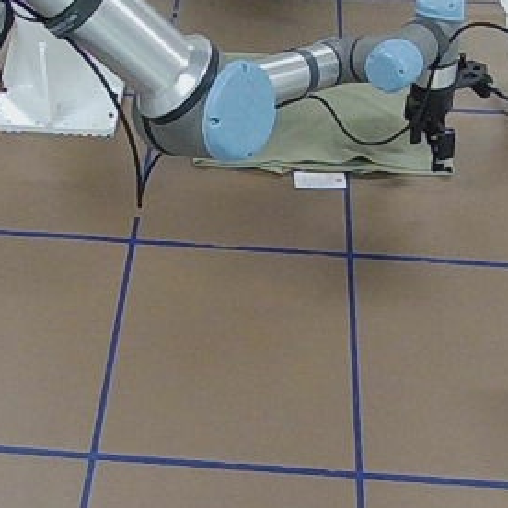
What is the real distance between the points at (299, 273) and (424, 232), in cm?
25.7
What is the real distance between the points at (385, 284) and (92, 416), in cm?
54.9
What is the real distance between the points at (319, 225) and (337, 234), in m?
0.04
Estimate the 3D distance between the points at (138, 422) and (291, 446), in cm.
23.7
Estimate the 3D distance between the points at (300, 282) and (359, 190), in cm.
25.3
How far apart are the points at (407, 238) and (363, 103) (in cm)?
35.9
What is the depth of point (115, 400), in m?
1.07
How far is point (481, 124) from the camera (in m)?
1.43
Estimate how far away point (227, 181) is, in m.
1.34
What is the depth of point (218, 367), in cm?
110.4
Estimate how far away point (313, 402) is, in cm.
107.0
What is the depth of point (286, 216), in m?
1.28
